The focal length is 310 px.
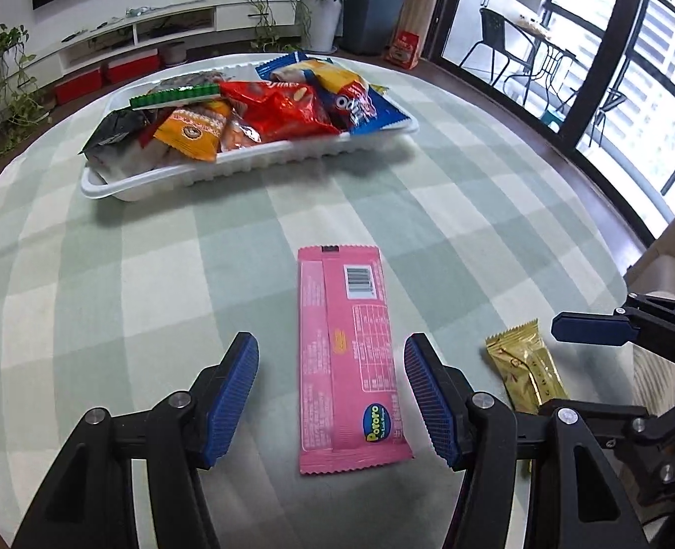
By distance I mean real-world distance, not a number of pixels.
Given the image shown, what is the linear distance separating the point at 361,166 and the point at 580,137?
234.2 cm

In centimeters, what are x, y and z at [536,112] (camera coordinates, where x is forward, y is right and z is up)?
(192.6, 171.2, 134.8)

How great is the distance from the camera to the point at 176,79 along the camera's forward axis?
0.665 feet

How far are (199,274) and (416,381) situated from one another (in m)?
0.137

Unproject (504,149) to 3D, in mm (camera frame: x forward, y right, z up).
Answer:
(351, 231, 168)

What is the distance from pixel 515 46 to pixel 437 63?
81.7 cm

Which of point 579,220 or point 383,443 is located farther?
point 579,220

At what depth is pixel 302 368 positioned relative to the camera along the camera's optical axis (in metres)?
0.146

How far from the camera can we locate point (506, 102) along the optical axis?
199.9 cm

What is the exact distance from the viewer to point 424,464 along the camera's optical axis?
5.03 inches

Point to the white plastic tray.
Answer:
(251, 162)

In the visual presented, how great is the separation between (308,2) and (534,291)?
2.332 meters

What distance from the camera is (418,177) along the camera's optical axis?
0.864 ft

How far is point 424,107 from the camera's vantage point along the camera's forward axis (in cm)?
37.7

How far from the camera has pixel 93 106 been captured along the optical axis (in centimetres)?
28.6

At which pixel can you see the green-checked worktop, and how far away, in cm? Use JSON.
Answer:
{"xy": [92, 291], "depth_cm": 15.1}

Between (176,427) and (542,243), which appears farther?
(542,243)

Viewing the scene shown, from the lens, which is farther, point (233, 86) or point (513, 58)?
point (513, 58)

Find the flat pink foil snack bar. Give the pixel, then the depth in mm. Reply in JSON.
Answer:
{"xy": [348, 356], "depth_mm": 148}

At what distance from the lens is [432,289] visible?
19.1cm
